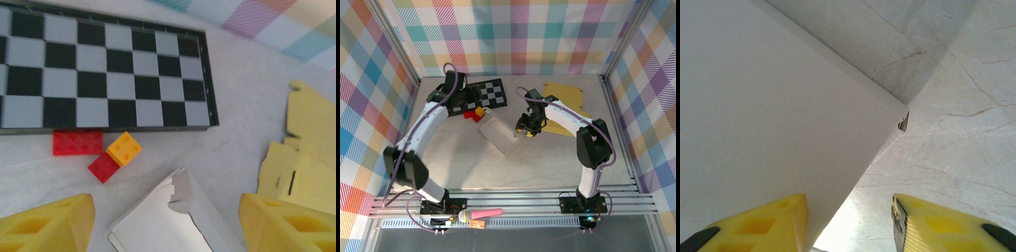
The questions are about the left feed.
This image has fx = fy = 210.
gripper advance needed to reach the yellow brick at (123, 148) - 154 millimeters
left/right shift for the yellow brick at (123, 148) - left: 53 millimeters
